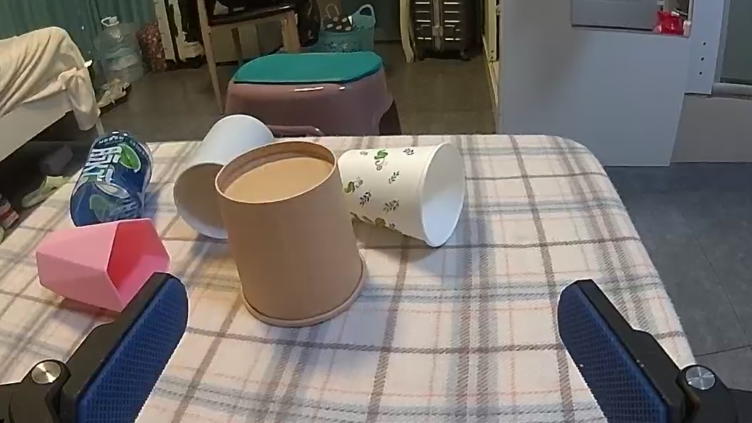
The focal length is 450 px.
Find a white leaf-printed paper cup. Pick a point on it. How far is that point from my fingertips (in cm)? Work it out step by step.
Where the fingertips would meet: at (378, 272), depth ≈ 12.9 cm
White leaf-printed paper cup: at (404, 193), depth ≈ 28.6 cm
Forward = object depth - fingertip depth = 28.6 - 12.9 = 15.7 cm
Right of the fingertips ≈ 1.8 cm
Down from the fingertips ≈ -0.8 cm
Total distance = sqrt(forward^2 + right^2 + down^2) = sqrt(15.7^2 + 1.8^2 + (-0.8)^2) = 15.8 cm
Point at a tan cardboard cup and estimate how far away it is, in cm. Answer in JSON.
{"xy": [290, 232], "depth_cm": 23.1}
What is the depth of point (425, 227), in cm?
30.3
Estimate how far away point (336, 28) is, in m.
2.029
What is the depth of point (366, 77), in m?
0.823
